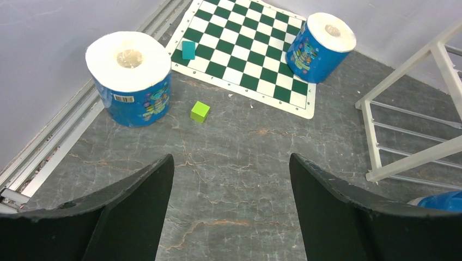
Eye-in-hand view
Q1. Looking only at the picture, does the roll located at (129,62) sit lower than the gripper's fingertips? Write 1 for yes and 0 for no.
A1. 0.

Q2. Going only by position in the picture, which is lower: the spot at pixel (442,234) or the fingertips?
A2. The spot at pixel (442,234) is lower in the picture.

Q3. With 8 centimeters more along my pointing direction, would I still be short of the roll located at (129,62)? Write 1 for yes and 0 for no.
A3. 1

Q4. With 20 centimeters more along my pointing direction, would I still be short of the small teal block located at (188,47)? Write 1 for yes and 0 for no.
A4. 1

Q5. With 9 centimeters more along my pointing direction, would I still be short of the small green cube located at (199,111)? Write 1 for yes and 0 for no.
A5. 1

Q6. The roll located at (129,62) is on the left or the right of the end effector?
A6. I'm going with left.

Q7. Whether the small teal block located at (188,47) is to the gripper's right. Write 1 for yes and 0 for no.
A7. 0

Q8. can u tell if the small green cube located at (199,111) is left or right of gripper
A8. Left, no doubt.

